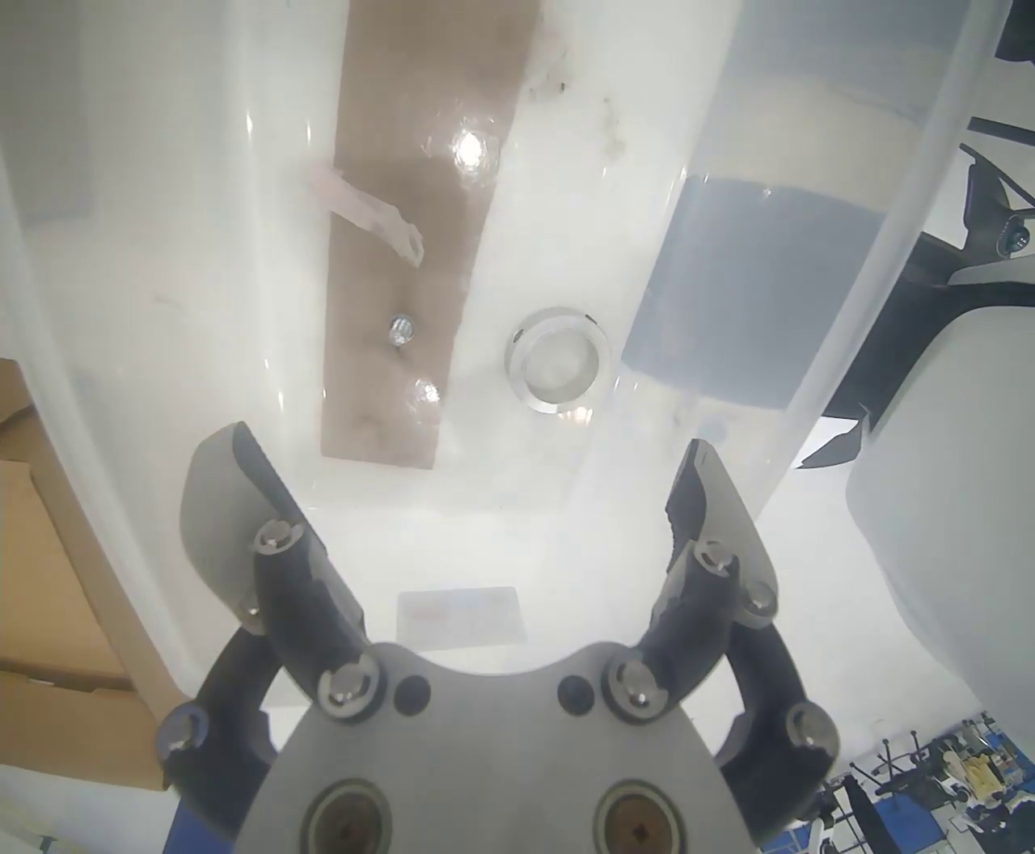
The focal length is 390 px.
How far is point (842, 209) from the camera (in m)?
0.17
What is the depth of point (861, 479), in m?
0.22
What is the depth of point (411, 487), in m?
0.23
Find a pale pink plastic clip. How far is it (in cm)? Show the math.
Pixel: (373, 215)
Edge pixels: (301, 169), (423, 249)
Span in pixels = √((423 - 301)² + (249 - 169)²) = 146 px
True span ≈ 5.4 cm
Distance from the camera = focal length · true span / span in pixels = 390 · 5.4 / 146 = 14.4 cm
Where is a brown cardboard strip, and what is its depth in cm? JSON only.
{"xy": [420, 202], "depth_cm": 15.4}
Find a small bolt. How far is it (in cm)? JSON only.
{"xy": [399, 331], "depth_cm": 17.7}
